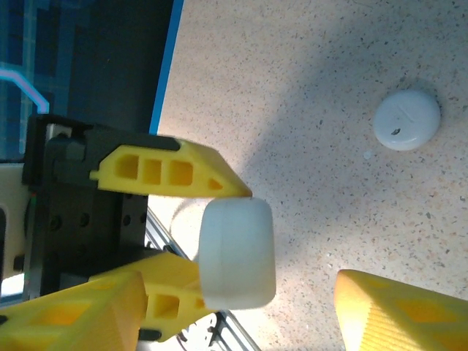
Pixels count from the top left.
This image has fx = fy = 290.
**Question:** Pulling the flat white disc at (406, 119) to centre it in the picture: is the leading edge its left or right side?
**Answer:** left

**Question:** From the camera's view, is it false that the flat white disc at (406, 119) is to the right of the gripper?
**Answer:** no

